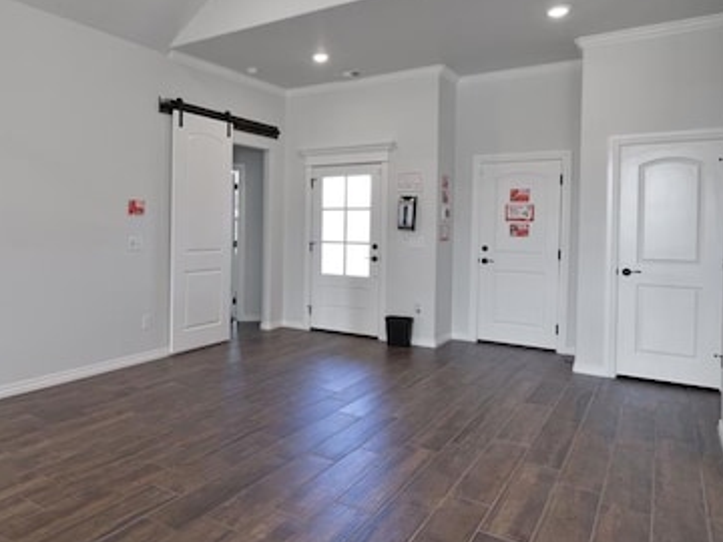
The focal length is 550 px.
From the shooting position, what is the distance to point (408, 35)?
506cm

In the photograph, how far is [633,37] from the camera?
5.18m

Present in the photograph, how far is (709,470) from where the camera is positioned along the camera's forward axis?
11.7 ft

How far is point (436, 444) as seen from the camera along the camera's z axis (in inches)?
142

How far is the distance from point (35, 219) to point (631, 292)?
16.9 feet

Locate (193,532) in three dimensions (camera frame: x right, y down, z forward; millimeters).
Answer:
(-749, 1143, 2385)

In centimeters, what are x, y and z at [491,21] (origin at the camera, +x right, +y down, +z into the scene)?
(104, -213, 484)

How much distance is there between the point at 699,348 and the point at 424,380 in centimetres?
226

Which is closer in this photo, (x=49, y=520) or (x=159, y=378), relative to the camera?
(x=49, y=520)

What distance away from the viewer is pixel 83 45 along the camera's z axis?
427cm

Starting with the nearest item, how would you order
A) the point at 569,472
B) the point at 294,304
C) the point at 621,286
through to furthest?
1. the point at 569,472
2. the point at 621,286
3. the point at 294,304

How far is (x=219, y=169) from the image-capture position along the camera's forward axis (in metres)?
5.81

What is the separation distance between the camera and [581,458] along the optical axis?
11.8 ft

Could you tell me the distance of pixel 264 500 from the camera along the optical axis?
272 centimetres

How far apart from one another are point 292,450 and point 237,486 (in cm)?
55

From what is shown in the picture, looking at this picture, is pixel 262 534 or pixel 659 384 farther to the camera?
pixel 659 384

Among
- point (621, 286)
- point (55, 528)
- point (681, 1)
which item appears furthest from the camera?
point (621, 286)

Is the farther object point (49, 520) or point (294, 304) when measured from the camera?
point (294, 304)

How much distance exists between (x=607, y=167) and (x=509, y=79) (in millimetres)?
1669

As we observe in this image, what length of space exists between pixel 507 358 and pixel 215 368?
2939mm

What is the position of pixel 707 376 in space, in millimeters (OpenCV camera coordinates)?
(2759, 842, 5288)

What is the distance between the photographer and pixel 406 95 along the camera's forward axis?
20.7 feet

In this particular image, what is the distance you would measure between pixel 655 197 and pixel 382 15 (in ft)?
9.37
